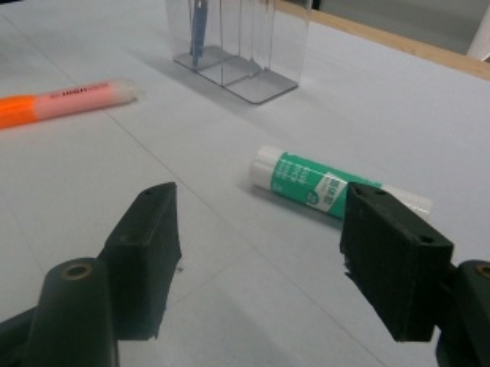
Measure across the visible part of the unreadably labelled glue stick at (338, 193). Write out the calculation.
True size ≈ 2.3 cm
Opposite edges: (332, 214), (346, 173)
Size in the image = sqrt((346 - 332)^2 + (214 - 173)^2) = 43 px
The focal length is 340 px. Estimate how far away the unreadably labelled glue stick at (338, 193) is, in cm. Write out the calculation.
Distance = focal length * true size / size in the image = 340 * 2.3 / 43 = 18.2 cm
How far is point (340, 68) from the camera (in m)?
0.338
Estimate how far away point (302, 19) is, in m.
0.263
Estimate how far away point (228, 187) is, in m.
0.217
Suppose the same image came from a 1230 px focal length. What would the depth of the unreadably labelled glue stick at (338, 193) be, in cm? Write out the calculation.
Distance = focal length * true size / size in the image = 1230 * 2.3 / 43 = 65.8 cm
